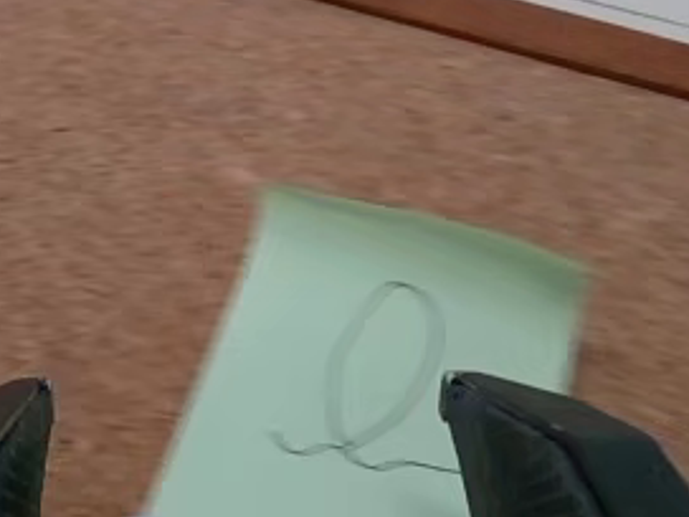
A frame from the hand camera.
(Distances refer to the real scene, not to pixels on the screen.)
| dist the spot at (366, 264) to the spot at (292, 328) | 2 centimetres |
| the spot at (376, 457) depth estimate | 14 centimetres |
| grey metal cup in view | 0 |
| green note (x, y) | (391, 447) |
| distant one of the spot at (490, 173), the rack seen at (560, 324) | not in view |
